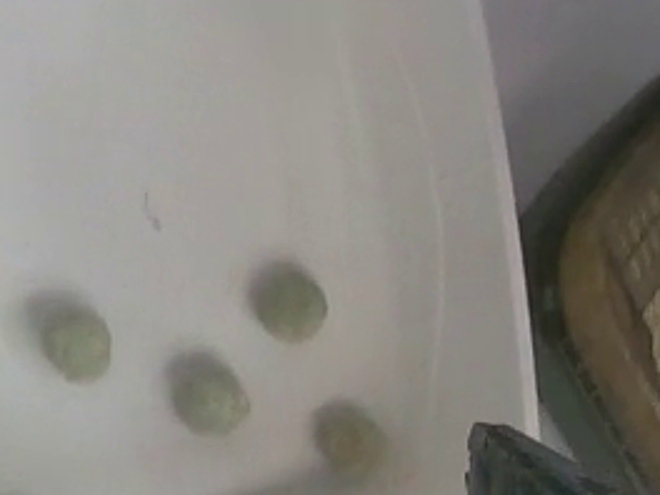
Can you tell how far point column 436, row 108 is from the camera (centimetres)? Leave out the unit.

47.7

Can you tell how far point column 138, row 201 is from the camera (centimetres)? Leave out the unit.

44.3

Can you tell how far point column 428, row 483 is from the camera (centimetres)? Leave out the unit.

48.2

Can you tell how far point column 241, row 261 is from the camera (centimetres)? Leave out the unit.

46.7

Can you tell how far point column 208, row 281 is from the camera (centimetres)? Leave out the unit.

45.7

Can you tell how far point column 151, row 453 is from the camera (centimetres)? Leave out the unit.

43.3

